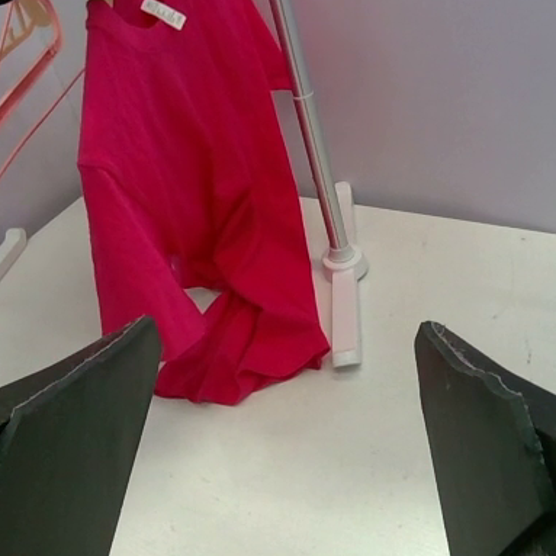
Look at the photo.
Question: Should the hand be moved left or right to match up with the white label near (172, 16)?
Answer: left

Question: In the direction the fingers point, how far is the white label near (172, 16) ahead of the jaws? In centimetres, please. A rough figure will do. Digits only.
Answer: 40

